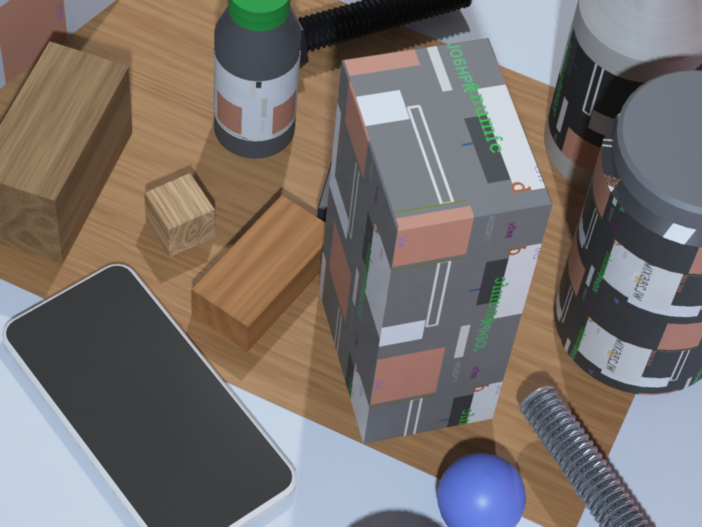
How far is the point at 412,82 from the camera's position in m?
0.718

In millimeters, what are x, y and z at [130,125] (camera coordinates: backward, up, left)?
(-907, 71, 114)

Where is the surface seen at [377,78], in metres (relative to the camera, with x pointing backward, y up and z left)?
(-0.718, 0.075, -0.011)

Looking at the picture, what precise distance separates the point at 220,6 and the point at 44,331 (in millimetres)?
230

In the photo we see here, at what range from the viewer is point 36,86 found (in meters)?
0.860

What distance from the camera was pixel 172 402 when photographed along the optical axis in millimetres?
819

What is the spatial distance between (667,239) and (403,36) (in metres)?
0.273

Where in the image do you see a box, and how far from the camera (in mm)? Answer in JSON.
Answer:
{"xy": [428, 236], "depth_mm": 686}

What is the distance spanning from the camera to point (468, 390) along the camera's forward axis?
31.66 inches

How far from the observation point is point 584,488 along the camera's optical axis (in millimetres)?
789

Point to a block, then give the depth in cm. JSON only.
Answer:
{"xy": [261, 274], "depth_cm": 84.4}

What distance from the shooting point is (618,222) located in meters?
0.755

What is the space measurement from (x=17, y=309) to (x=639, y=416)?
304mm

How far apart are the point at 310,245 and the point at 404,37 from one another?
16.6 centimetres

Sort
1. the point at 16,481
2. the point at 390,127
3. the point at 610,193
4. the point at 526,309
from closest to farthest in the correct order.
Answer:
the point at 390,127, the point at 610,193, the point at 16,481, the point at 526,309

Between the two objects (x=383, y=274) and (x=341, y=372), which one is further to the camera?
(x=341, y=372)

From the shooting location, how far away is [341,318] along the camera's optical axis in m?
0.823

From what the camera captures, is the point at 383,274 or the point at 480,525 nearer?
the point at 383,274

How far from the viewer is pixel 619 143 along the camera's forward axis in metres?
0.742
